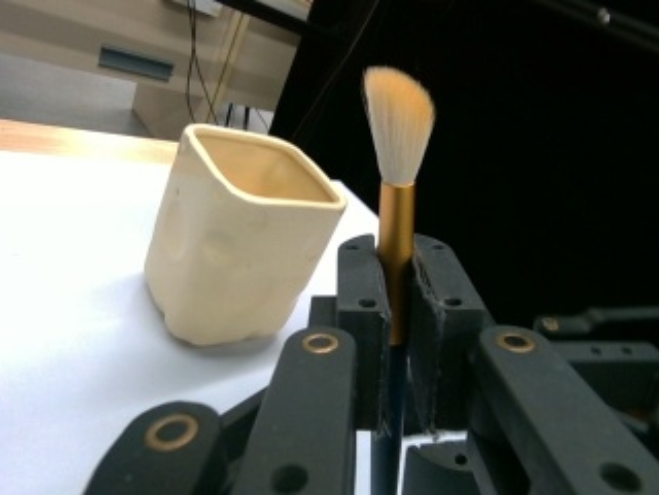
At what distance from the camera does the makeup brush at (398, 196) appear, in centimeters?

9.3 centimeters.

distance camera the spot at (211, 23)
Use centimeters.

134.8 centimeters.

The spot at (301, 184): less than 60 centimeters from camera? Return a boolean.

True

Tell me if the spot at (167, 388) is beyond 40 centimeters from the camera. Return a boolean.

False

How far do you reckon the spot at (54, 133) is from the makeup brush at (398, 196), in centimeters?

44.1 centimeters.

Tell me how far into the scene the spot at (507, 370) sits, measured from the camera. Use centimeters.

6.4 centimeters.

